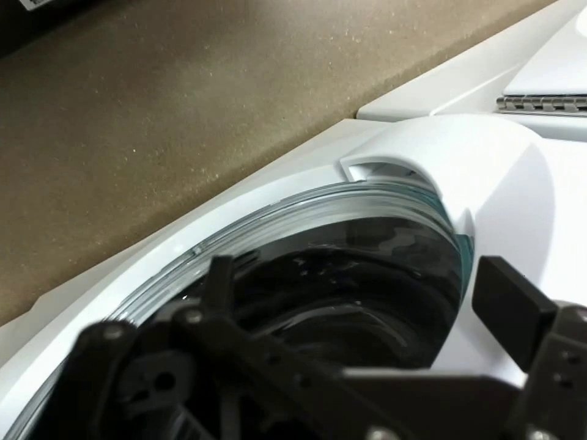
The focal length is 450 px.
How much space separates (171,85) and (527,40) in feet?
1.766

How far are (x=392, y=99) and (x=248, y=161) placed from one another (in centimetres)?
26.1

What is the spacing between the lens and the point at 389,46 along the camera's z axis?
790mm

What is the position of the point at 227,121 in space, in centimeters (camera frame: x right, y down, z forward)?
(-11.2, -16.5, 75.1)

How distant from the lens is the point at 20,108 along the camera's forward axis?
2.173ft

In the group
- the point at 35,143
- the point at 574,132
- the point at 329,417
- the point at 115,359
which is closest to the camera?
the point at 329,417

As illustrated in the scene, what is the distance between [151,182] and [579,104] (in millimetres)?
596

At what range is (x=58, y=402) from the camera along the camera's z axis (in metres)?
0.084

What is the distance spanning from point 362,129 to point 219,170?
0.821 ft

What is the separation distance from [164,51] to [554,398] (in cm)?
72.6

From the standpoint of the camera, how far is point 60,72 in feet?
2.176

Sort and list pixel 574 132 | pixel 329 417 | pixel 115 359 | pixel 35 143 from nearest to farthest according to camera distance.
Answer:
1. pixel 329 417
2. pixel 115 359
3. pixel 574 132
4. pixel 35 143

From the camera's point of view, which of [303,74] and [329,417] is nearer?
[329,417]

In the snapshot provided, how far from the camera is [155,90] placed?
2.321 feet

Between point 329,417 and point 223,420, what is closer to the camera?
point 329,417

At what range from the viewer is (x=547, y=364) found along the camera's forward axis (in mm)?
94

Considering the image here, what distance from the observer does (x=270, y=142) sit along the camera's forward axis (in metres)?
0.780

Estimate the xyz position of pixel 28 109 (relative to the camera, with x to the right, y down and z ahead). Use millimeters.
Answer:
(-405, -170, 665)

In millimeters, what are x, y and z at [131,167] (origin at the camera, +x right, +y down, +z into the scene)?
(-269, -87, 730)

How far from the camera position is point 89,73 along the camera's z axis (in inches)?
26.56

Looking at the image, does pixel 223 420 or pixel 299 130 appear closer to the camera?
pixel 223 420

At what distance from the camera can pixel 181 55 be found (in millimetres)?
704

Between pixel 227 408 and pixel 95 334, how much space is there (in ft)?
0.118
